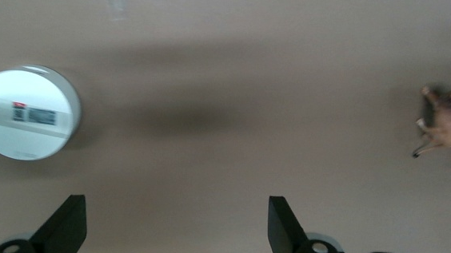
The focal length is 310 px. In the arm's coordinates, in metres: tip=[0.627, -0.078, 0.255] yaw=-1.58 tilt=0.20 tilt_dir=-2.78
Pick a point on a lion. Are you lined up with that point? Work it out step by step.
Lion: pixel (437, 123)
Where the gripper would land: (174, 79)
Error right in the picture ≈ 0.368 m
Error up in the picture ≈ -0.074 m
Picture right, in the arm's axes = (cos(yaw), sin(yaw)) = (cos(-1.58), sin(-1.58)) = (-0.009, -1.000)
Picture up, in the arm's axes = (-sin(yaw), cos(yaw)) = (1.000, -0.009)
Move = error right · picture right + error up · picture up = 0.368 · (-0.009, -1.000) + (-0.074) · (1.000, -0.009) = (-0.077, -0.367) m
New position = tip + move = (0.627, -0.078) + (-0.077, -0.367) = (0.550, -0.445) m
Distance to move = √((-0.077)² + (-0.367)²) = 0.375 m
Lined up (within 0.02 m)? 0.375 ≥ 0.02, so no
